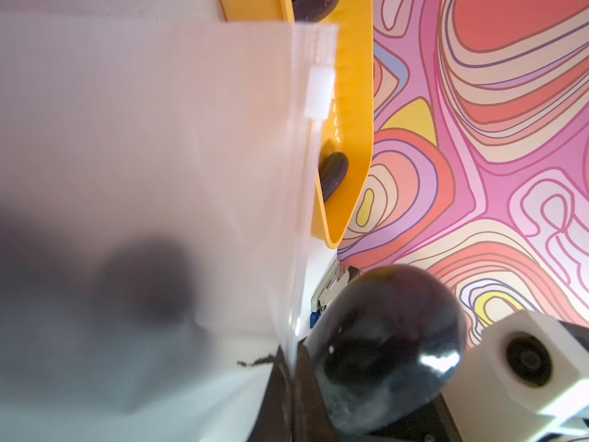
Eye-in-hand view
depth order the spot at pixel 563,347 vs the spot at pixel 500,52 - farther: the spot at pixel 500,52
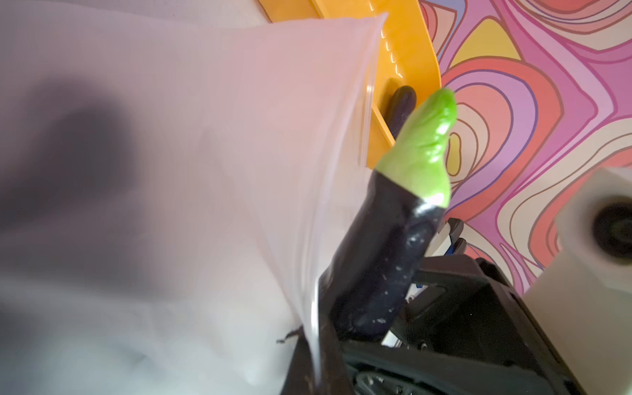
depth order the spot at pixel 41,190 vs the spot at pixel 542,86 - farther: the spot at pixel 542,86
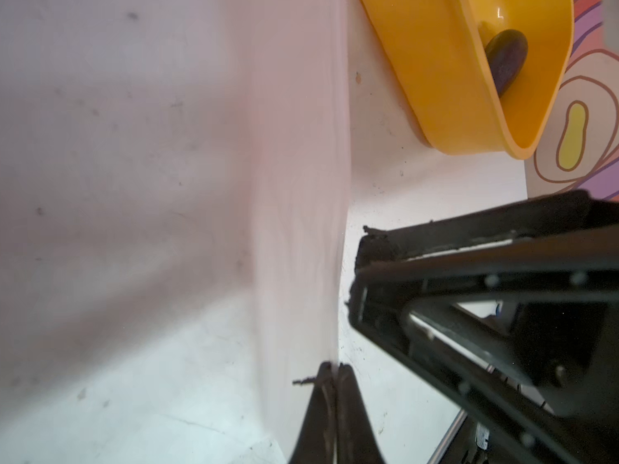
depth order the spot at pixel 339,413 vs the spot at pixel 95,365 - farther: the spot at pixel 95,365
